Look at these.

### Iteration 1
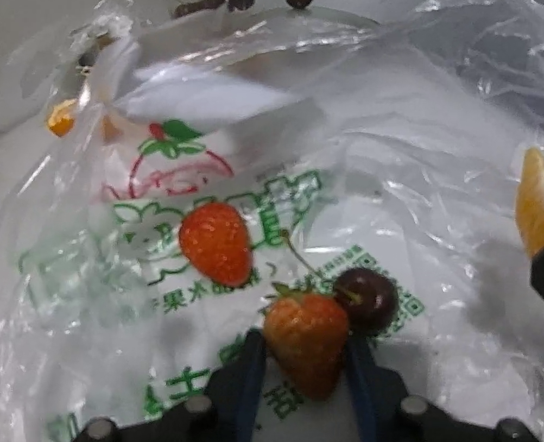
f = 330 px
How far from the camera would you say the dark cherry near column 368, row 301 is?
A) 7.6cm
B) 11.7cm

B) 11.7cm

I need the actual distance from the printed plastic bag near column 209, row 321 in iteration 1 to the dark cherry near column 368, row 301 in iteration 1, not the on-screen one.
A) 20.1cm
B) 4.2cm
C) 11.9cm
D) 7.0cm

D) 7.0cm

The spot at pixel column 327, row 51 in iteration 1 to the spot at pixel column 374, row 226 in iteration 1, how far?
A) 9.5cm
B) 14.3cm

A) 9.5cm


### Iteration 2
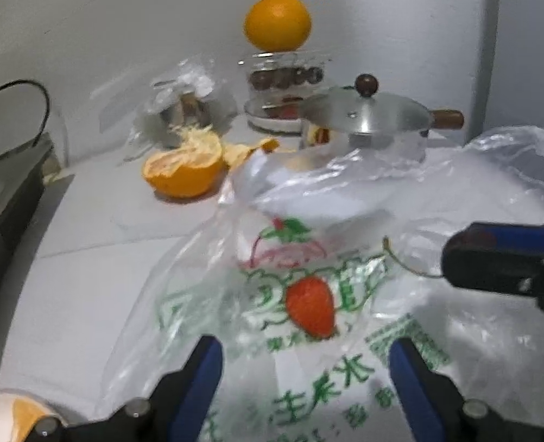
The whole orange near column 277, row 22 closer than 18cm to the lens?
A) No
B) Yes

A) No

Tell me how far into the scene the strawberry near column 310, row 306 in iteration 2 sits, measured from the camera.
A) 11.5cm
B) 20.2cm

B) 20.2cm


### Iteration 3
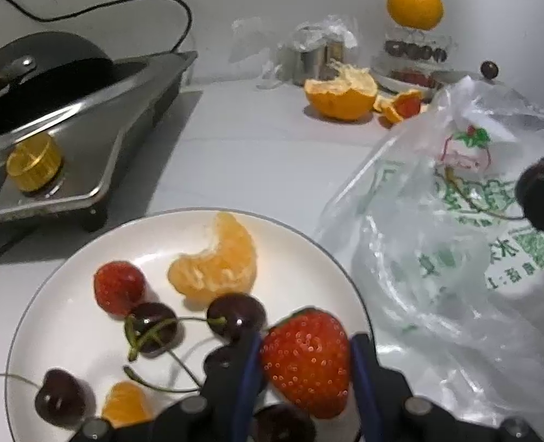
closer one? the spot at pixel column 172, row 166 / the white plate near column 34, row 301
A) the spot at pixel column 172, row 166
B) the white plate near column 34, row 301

B) the white plate near column 34, row 301

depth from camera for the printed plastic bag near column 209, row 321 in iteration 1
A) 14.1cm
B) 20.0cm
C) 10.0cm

A) 14.1cm

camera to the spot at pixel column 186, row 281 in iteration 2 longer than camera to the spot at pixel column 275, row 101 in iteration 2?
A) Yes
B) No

B) No

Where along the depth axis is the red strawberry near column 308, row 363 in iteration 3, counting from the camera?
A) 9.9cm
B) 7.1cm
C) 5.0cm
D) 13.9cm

A) 9.9cm

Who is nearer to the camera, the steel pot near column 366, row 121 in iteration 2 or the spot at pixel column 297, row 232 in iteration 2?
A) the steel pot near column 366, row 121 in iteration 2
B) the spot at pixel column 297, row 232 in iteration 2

B) the spot at pixel column 297, row 232 in iteration 2

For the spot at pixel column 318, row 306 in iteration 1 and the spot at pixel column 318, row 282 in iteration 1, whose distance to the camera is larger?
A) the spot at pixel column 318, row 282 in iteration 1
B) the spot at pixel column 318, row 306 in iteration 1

A) the spot at pixel column 318, row 282 in iteration 1

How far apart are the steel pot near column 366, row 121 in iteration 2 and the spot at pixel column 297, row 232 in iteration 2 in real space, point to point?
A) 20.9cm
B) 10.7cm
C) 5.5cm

A) 20.9cm

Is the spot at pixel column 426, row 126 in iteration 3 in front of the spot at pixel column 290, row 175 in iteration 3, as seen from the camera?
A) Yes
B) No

A) Yes

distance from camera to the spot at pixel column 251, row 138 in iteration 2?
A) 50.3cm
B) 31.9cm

A) 50.3cm

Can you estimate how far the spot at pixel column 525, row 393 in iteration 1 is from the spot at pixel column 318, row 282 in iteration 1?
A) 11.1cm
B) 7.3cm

A) 11.1cm

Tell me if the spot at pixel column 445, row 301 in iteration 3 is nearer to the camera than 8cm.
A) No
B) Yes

A) No

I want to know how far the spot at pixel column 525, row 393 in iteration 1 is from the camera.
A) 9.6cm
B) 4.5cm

A) 9.6cm

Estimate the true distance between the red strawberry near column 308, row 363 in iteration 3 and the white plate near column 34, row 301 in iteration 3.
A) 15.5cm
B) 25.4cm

A) 15.5cm

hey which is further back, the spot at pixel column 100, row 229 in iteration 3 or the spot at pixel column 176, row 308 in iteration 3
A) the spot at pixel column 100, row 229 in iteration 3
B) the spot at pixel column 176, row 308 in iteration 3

A) the spot at pixel column 100, row 229 in iteration 3

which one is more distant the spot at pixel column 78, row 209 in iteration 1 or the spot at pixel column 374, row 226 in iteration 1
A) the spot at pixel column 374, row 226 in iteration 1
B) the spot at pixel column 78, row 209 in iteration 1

A) the spot at pixel column 374, row 226 in iteration 1

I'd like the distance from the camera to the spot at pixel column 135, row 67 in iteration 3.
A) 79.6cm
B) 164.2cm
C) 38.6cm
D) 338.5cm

C) 38.6cm

